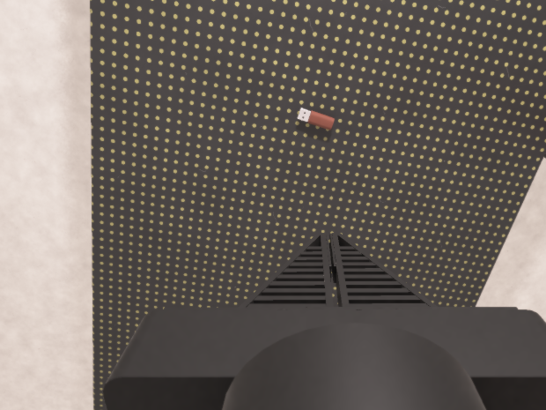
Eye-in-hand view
camera proximity the plug near (x=316, y=118) vs pixel (x=209, y=256): The plug near (x=316, y=118).
pixel (x=282, y=55) z distance from camera: 42.0cm.
range offset pixel (x=78, y=242) behind pixel (x=142, y=263): 101.6cm.
depth reading for pixel (x=402, y=70): 42.1cm.
